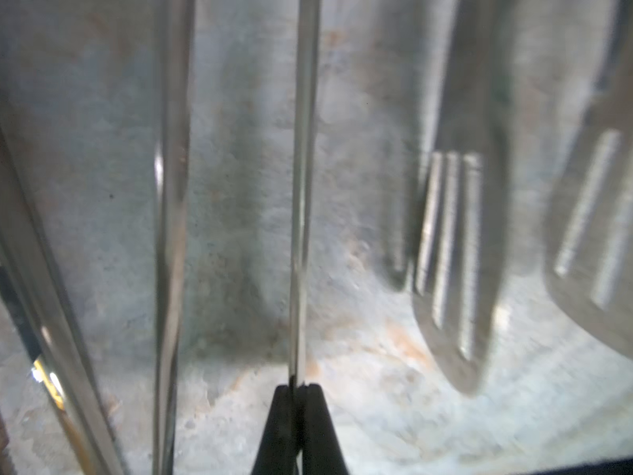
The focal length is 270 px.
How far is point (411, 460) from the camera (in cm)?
13.5
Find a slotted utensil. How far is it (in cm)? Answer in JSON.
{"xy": [471, 231], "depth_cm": 9.2}
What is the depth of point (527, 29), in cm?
7.3
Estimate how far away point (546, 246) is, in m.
0.096
